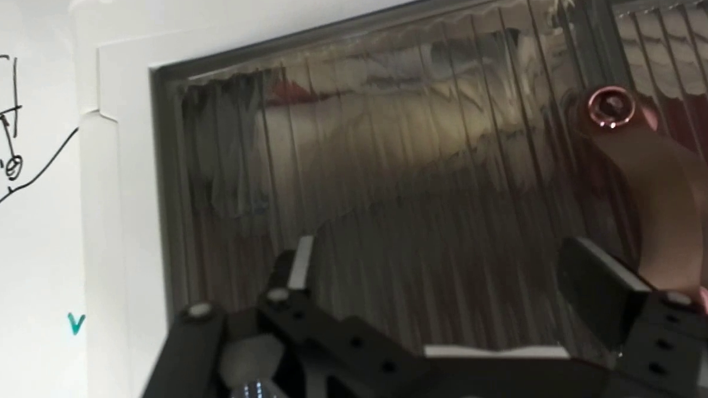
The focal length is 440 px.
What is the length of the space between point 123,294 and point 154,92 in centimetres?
9.6

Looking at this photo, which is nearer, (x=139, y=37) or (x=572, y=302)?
(x=572, y=302)

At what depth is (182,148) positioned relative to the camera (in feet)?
0.708

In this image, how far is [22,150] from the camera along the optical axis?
545mm

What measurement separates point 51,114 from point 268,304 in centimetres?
58.5

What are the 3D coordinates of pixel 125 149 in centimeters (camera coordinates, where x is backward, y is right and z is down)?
(-20.5, -10.7, -2.3)

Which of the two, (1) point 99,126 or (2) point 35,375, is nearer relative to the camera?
(1) point 99,126

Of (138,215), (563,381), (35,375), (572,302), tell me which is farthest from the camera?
(35,375)

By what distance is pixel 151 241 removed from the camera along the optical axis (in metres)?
0.195

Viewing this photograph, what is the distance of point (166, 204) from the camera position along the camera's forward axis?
20.2cm

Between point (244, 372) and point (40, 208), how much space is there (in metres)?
0.552

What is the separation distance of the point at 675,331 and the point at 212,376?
0.327 ft

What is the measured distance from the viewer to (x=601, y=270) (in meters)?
0.134

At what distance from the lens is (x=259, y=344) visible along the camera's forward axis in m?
0.110

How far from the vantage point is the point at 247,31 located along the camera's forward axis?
0.211m

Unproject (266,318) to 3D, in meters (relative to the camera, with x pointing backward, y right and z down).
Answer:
(-0.108, -0.022, 0.030)

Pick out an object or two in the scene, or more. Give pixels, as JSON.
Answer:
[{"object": "curved brown-pink handle", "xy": [669, 199]}, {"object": "ribbed door", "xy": [360, 169]}]

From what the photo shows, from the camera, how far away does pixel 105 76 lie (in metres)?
0.213
